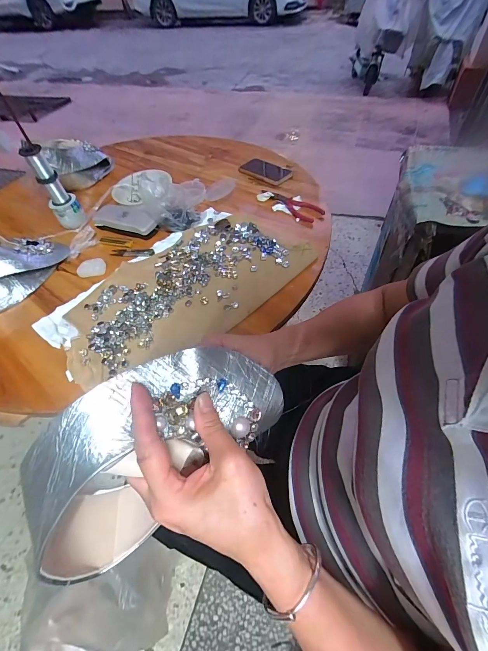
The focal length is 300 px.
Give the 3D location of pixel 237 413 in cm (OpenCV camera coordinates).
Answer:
(-0.5, 7.5, 25.9)

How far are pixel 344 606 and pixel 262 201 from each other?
2.361ft

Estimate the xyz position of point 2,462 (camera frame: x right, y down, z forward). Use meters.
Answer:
(-0.886, 0.503, 1.107)

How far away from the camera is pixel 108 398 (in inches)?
8.90

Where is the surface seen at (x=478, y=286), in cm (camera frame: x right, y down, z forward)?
(18.4, -3.1, 23.6)

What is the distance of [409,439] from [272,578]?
13.6 centimetres

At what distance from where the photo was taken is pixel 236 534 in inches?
7.64

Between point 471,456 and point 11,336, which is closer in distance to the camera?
point 471,456

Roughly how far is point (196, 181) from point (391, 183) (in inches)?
61.56

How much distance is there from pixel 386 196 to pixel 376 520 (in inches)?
76.91

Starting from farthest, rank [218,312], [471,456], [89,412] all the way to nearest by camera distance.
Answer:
[218,312] > [89,412] > [471,456]

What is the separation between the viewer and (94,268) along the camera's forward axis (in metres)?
0.606

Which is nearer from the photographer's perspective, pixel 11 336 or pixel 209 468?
pixel 209 468

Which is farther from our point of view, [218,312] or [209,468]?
[218,312]

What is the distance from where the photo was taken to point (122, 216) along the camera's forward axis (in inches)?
26.76

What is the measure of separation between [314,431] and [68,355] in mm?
406

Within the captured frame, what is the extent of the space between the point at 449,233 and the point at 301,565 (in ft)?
2.013

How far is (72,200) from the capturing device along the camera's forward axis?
694mm

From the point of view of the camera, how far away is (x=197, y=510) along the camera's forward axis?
19.4 centimetres

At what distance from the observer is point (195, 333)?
0.511m

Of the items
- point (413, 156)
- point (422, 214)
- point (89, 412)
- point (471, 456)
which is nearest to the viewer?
point (471, 456)

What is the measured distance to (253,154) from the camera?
866 millimetres

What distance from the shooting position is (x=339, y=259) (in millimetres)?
1666
